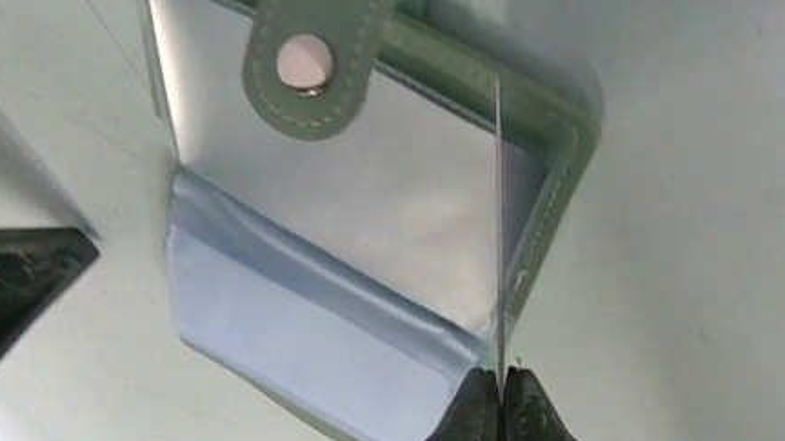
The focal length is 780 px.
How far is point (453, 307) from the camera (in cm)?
19.4
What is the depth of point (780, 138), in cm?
13.3
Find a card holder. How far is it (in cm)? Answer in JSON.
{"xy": [342, 222], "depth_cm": 19.1}
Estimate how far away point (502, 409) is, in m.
0.12
